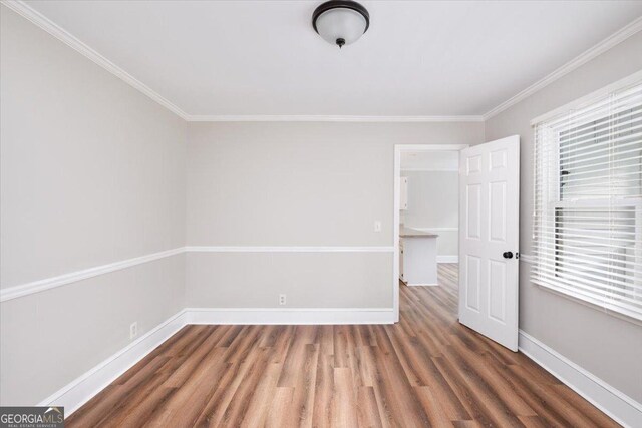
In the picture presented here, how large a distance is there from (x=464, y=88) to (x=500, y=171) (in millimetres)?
931

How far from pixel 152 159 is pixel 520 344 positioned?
4127 mm

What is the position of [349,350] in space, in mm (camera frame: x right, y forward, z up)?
(285, 2732, -1359)

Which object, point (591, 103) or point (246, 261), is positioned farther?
point (246, 261)

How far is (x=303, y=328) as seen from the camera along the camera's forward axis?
3.26 meters

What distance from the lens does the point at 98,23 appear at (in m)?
1.71

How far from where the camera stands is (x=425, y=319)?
11.6 ft

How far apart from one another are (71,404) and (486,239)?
12.5ft

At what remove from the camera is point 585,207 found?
83.4 inches

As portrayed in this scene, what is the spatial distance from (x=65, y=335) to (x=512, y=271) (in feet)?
12.2

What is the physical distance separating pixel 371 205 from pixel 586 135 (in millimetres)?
1994

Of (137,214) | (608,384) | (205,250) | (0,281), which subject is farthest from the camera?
(205,250)

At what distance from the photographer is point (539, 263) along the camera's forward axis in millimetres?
2525

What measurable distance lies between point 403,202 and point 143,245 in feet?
18.4

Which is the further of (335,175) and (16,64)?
(335,175)

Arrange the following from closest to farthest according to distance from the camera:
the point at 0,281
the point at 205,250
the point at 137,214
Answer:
the point at 0,281 → the point at 137,214 → the point at 205,250

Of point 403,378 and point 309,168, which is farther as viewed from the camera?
point 309,168

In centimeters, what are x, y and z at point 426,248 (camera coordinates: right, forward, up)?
(201, 520, -65)

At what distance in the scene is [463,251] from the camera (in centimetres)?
329

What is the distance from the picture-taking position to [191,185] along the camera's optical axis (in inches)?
134

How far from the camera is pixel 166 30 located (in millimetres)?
1773

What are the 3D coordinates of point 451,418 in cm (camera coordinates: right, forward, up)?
(87, 182, -136)

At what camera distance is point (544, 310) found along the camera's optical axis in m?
2.48
